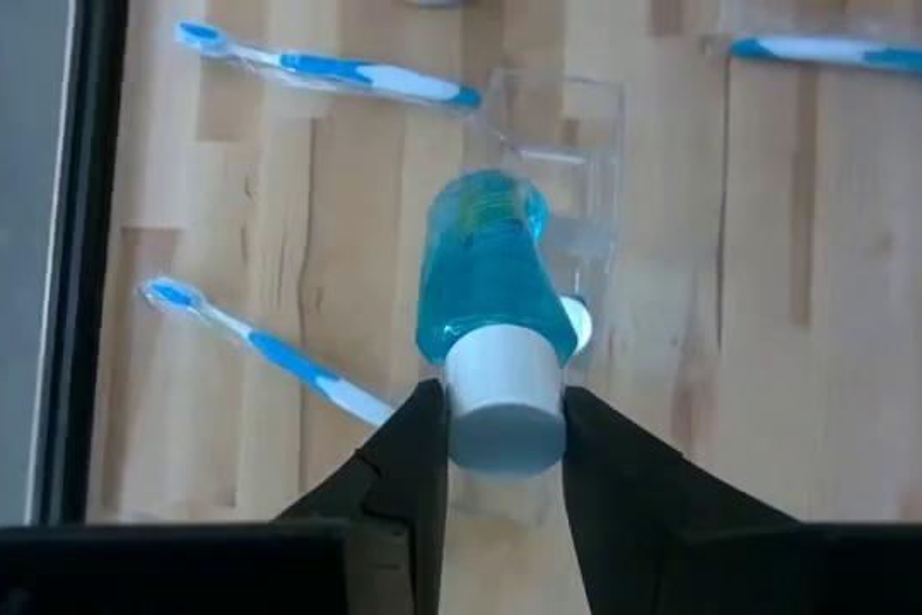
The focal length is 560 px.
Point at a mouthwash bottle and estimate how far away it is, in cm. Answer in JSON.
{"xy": [492, 332], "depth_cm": 10.8}
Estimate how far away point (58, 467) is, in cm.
32.3
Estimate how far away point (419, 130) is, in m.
0.314
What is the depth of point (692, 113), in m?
0.293
